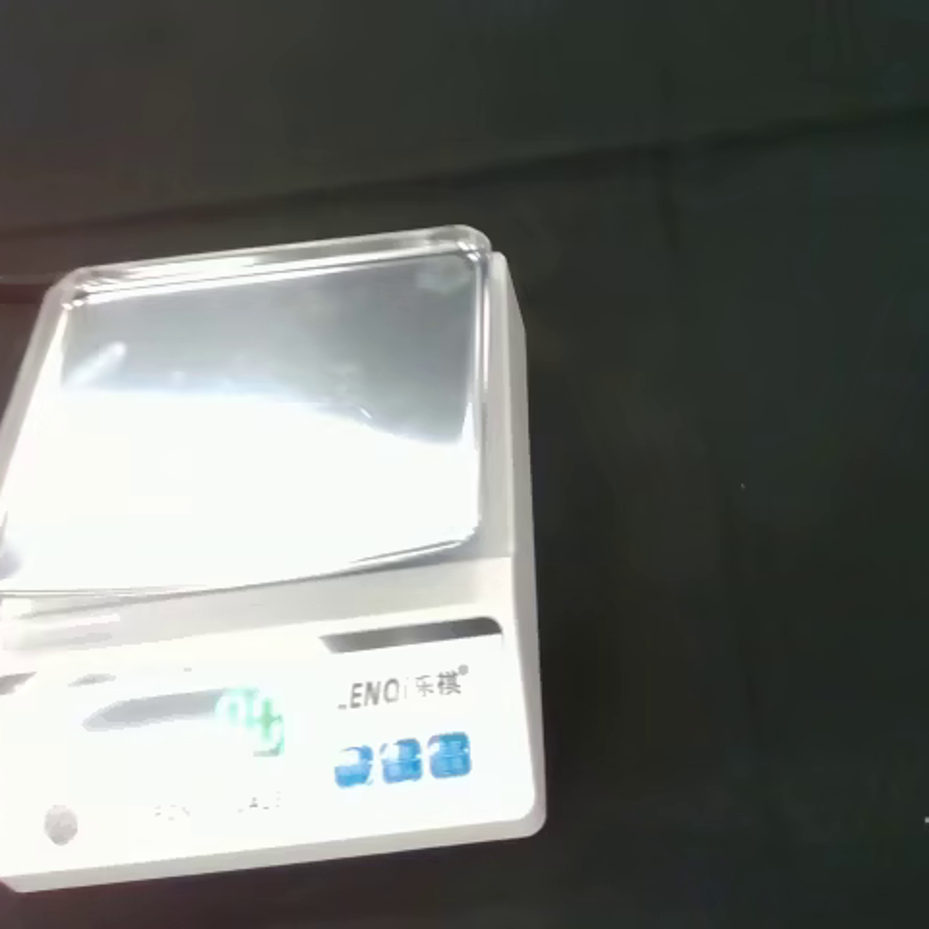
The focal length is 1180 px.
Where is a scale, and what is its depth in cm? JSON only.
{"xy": [250, 533], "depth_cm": 41.0}
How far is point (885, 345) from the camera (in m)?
0.516
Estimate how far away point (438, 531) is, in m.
0.400
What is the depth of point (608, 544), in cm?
47.0
